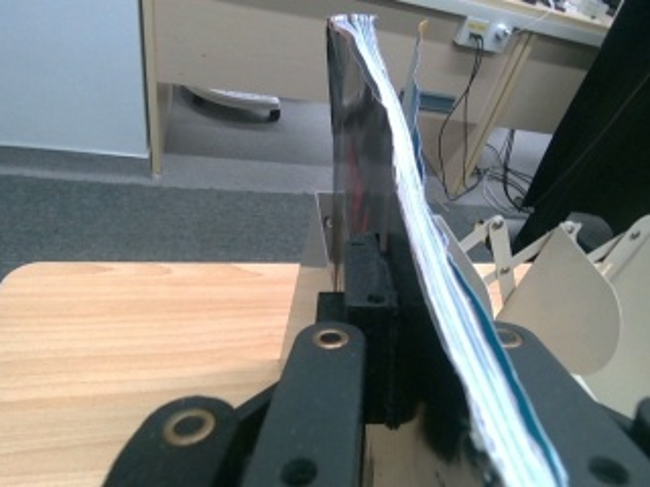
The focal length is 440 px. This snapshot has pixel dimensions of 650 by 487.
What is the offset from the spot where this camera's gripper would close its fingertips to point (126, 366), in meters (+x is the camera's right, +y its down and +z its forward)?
(-0.165, 0.086, 0.228)

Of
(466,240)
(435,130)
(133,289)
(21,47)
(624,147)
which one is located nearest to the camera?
(466,240)

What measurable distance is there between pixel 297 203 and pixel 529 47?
0.950 meters

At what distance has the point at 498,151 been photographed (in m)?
1.969

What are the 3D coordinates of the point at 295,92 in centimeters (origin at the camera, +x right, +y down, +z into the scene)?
(-9.5, -49.4, 144.2)

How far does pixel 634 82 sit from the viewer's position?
122.5 centimetres

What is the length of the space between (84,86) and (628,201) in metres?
1.803

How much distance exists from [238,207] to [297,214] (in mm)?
201

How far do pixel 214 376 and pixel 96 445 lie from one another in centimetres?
8.8

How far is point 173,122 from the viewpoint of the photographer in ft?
5.962

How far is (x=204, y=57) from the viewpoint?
4.332 feet

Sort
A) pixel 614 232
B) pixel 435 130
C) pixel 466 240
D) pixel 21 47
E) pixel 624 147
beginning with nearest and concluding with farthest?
pixel 466 240
pixel 21 47
pixel 624 147
pixel 614 232
pixel 435 130

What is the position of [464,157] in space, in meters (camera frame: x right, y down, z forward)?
(0.568, -0.352, 1.773)

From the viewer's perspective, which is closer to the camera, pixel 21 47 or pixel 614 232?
pixel 21 47

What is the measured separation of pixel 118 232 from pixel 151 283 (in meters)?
1.007

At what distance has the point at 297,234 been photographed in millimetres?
1458

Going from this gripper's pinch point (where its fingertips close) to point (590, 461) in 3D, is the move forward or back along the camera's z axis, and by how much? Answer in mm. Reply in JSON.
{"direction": "back", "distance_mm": 65}

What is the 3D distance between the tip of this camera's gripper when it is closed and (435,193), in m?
1.793

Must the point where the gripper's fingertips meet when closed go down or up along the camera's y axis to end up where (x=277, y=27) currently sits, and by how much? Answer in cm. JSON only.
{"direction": "up", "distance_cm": 63.9}

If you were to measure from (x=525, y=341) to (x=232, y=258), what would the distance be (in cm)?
128.6

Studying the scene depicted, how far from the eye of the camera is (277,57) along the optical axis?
4.440 feet

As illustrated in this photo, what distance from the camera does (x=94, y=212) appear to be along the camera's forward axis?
1.350 metres

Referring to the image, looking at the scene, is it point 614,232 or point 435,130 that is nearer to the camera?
point 614,232

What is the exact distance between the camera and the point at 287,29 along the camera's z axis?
1296 millimetres

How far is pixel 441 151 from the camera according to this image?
1.806 meters

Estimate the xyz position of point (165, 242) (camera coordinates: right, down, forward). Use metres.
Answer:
(-0.466, -0.003, 1.312)

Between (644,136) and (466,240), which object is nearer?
(466,240)
